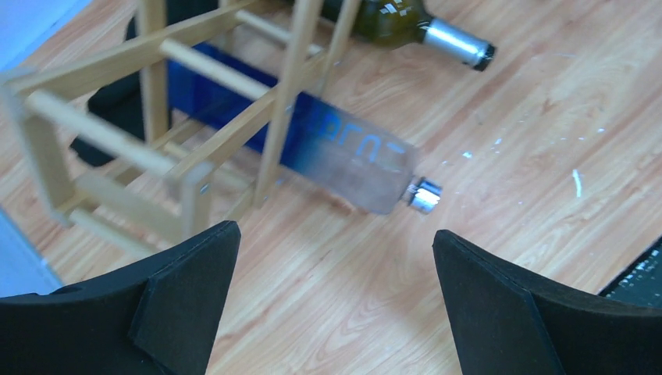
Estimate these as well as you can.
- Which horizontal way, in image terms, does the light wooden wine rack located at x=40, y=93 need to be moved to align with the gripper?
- right
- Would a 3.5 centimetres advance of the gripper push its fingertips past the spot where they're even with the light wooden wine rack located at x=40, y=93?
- no
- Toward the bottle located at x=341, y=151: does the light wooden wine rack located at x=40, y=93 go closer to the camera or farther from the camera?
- farther
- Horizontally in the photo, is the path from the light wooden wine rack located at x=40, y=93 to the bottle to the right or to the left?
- right
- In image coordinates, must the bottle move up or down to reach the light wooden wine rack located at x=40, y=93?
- up
